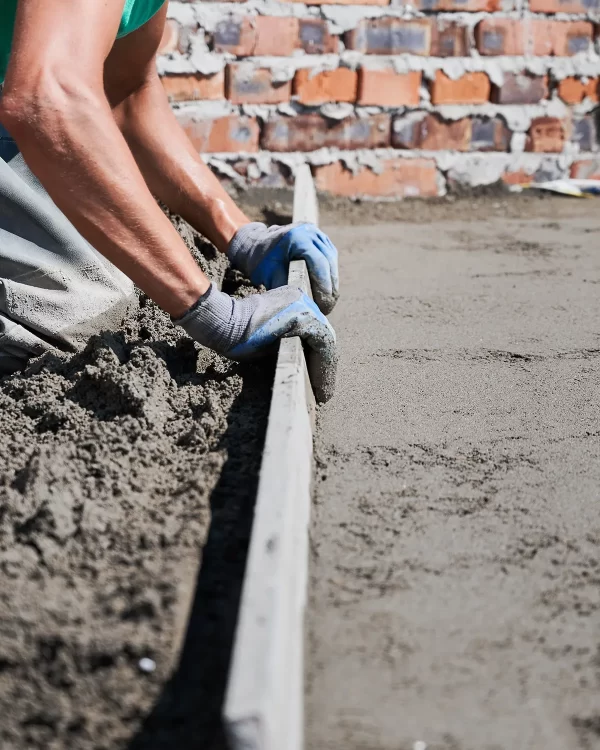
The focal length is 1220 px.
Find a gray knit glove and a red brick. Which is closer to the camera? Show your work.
Gray knit glove: at (264, 328), depth ~ 142.5 cm
Red brick: at (325, 133), depth ~ 238.2 cm
Comparison: 142.5 < 238.2
Answer: gray knit glove
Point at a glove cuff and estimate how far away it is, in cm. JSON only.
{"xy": [211, 320], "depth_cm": 141.3}
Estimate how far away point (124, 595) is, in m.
1.14
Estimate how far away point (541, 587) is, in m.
1.20
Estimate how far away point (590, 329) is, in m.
1.70
